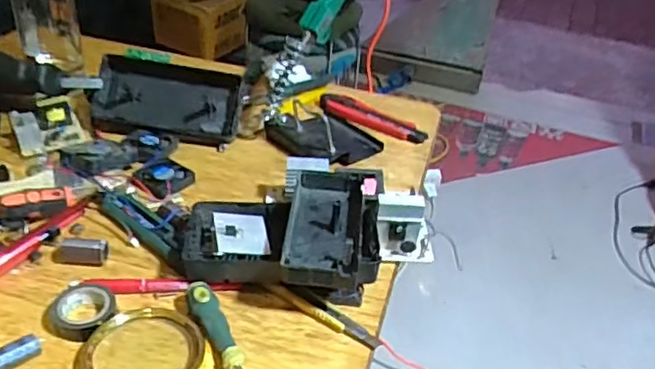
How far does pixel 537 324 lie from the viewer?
1.25 meters

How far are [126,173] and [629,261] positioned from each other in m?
1.18

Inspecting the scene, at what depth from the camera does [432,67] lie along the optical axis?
1991 mm

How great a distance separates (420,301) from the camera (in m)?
1.33

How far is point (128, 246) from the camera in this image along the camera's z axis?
579mm

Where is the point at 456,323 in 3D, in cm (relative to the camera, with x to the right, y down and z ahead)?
(26.3, 28.2, 126.3)

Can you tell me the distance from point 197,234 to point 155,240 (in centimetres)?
4.4

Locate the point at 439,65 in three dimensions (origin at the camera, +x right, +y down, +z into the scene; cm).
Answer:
(35.5, -37.8, 197.4)

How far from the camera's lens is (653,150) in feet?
5.62

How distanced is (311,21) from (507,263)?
852 mm

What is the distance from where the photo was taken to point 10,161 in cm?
67.4

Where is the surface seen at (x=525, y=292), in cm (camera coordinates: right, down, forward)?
(41.4, 22.6, 130.1)

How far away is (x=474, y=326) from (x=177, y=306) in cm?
84.2

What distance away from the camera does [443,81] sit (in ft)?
6.54

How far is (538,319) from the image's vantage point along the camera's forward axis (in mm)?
1259

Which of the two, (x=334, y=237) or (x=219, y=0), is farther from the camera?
(x=219, y=0)

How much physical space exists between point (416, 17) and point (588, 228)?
883mm

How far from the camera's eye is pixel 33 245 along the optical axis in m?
0.57

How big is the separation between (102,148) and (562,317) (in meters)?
0.99

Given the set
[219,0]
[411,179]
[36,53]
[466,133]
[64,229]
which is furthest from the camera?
[466,133]

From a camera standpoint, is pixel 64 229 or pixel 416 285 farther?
pixel 416 285

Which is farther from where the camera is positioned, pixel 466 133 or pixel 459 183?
pixel 466 133

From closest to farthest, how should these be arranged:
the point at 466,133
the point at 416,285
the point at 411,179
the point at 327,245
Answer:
the point at 327,245 → the point at 411,179 → the point at 416,285 → the point at 466,133
